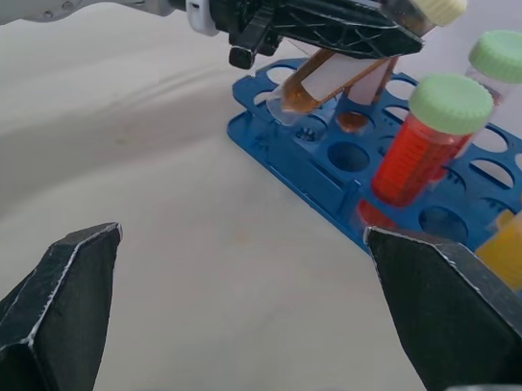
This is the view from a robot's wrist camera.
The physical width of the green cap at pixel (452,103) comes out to 3cm.
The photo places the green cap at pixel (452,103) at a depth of 17cm.
